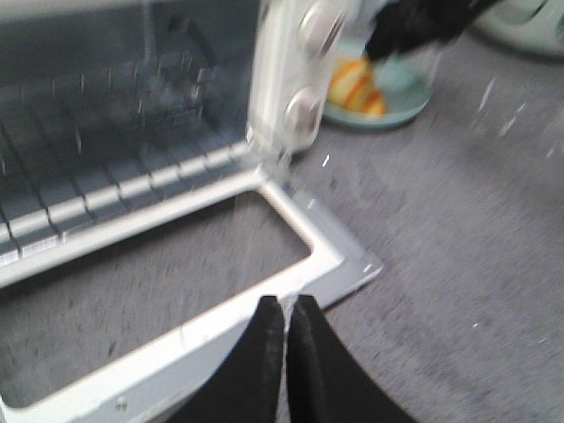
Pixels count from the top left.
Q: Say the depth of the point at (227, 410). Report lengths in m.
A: 0.068 m
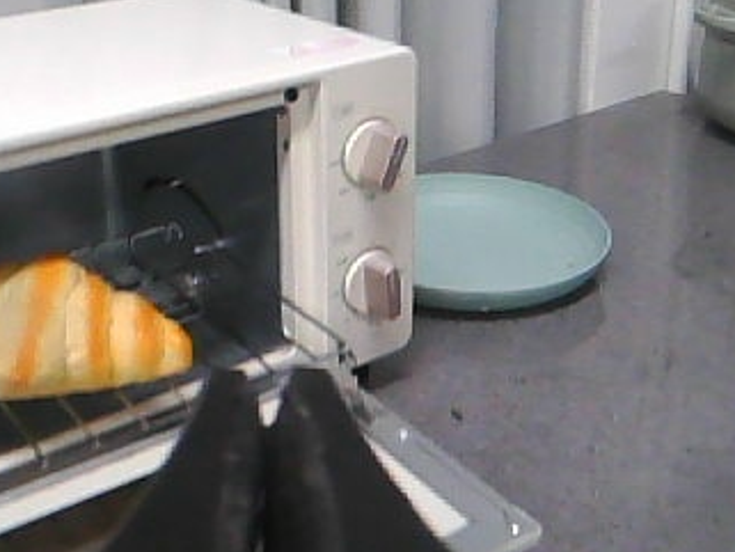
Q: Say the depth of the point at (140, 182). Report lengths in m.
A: 0.678 m
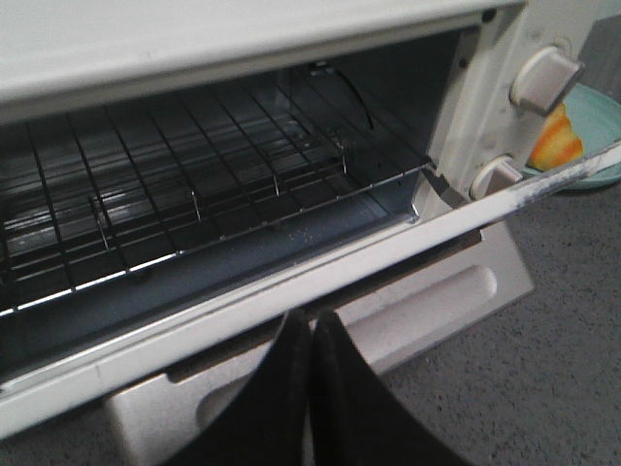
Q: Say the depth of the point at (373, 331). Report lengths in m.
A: 0.236 m
